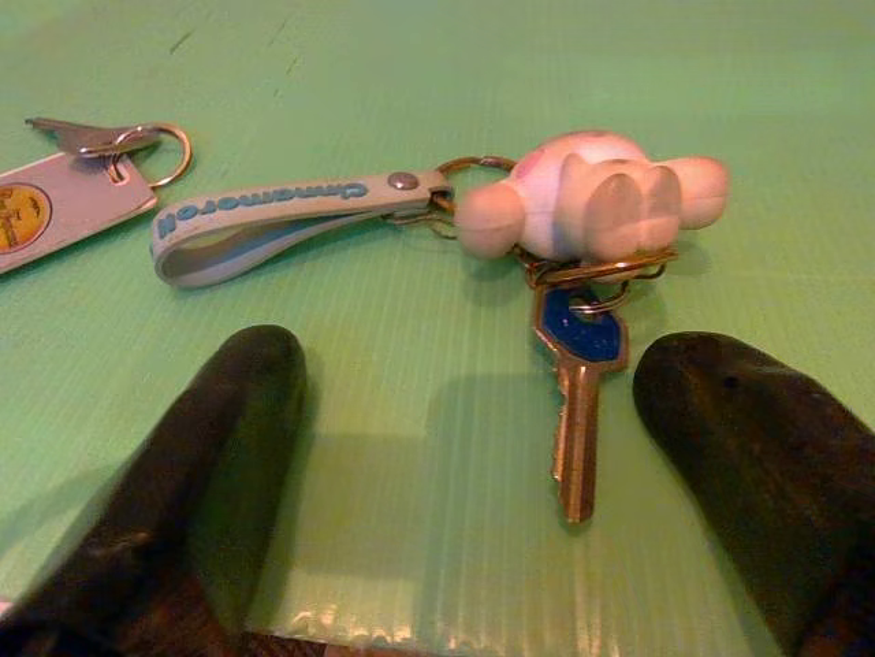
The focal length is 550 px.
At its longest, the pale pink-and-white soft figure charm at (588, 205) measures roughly 5.3 centimeters.
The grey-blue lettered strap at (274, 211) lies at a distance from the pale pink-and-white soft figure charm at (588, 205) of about 6.4 centimeters.
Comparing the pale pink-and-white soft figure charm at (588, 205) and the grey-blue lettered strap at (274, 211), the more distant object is the grey-blue lettered strap.
